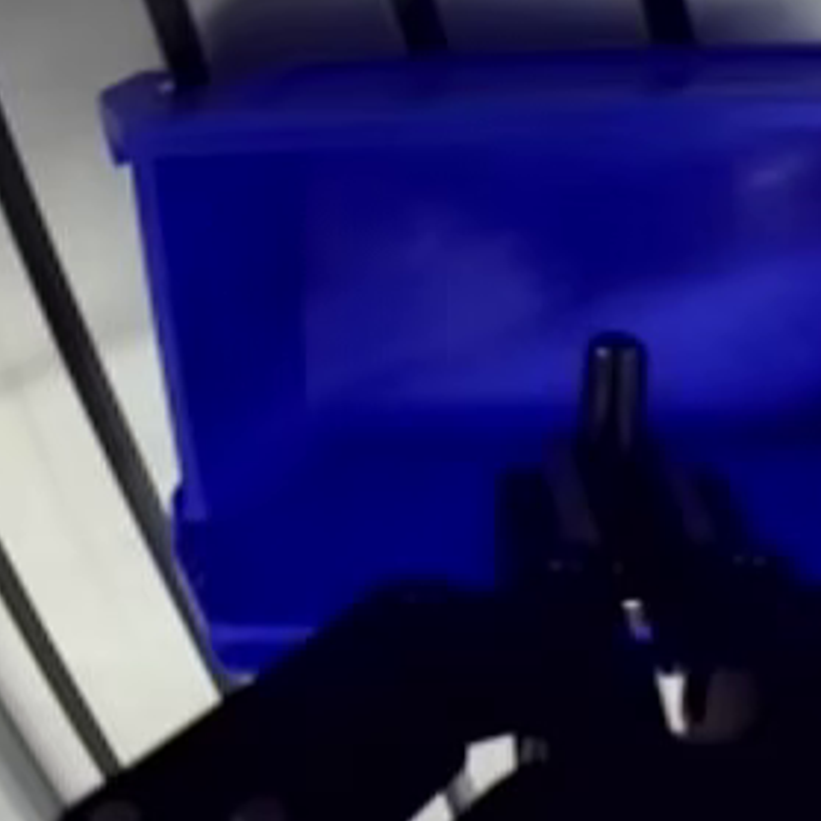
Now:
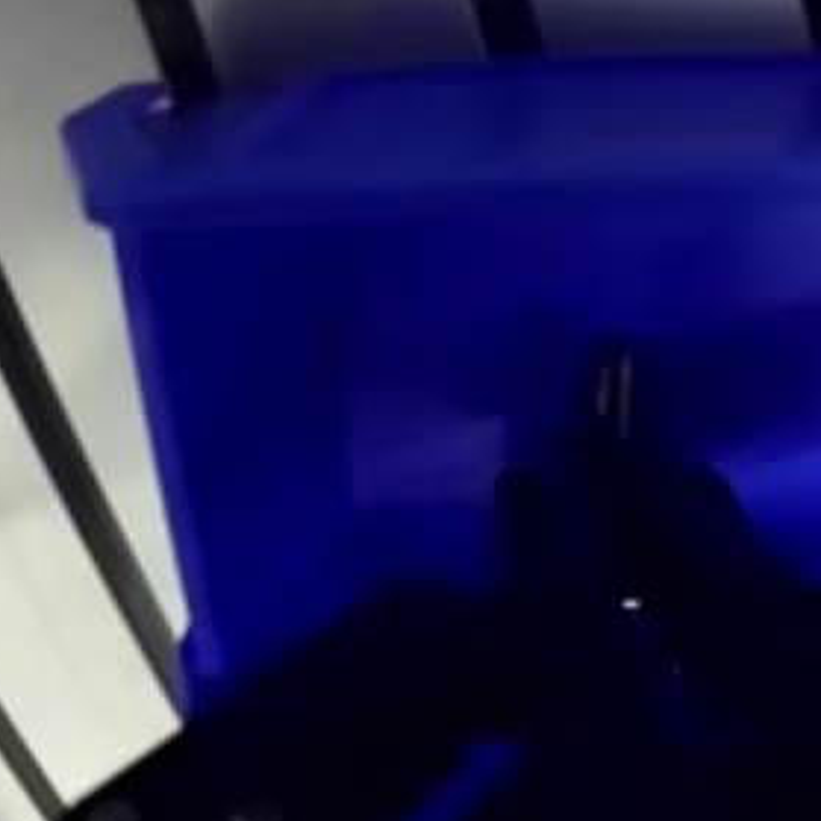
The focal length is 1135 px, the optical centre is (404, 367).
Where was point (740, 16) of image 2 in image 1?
[596, 26]
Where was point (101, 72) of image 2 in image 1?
[122, 60]
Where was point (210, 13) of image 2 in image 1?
[202, 17]
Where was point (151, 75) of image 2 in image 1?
[159, 64]
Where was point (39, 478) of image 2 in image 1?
[62, 381]
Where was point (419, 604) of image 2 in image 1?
on the gripper
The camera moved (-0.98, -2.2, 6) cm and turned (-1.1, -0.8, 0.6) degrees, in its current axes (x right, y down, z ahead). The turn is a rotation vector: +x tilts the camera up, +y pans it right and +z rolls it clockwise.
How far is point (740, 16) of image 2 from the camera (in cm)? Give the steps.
Match in image 1: (596, 26)
Lens distortion: too large to triangulate
Depth ≈ 16.3 cm
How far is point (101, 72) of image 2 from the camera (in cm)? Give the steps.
Match in image 1: (122, 60)
Lens distortion: too large to triangulate
Depth ≈ 17.5 cm
